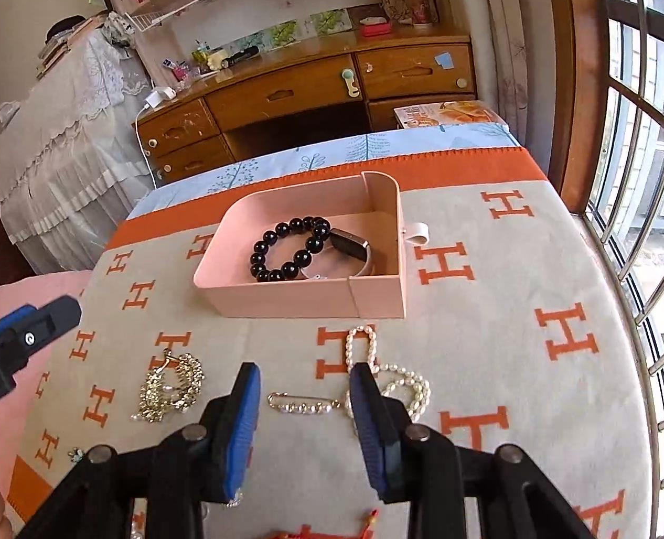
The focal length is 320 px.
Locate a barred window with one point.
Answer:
(660, 189)

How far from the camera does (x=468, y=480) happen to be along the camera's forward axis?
0.217 ft

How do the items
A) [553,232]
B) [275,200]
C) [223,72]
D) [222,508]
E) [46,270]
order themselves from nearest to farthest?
[222,508] → [553,232] → [275,200] → [223,72] → [46,270]

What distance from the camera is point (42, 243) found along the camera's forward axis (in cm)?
137.4

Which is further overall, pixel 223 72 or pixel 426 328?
pixel 223 72

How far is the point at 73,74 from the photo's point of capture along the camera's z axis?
0.843 metres

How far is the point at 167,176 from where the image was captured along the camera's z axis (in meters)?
1.136

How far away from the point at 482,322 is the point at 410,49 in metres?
0.822

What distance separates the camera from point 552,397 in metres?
0.166

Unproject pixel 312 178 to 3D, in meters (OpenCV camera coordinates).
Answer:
(-0.024, -0.119, 0.406)

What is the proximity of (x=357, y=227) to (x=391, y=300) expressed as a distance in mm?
114

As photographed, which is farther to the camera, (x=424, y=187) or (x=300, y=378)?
(x=424, y=187)

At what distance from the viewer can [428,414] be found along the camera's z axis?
0.187 m

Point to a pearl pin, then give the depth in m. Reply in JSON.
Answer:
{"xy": [303, 407], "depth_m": 0.209}

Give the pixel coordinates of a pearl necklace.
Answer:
[387,373]

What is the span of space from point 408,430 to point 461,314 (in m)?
0.163

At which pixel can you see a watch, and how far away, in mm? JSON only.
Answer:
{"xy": [353, 249], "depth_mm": 279}

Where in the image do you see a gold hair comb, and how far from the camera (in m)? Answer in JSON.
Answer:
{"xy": [172, 388], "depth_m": 0.245}

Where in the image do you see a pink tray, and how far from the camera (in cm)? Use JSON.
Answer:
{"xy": [220, 262], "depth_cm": 30.1}

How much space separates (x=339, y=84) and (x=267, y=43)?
2.146ft

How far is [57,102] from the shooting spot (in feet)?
2.970

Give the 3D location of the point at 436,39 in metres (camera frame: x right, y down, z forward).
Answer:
(0.299, -0.629, 0.677)

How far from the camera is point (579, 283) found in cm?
21.2
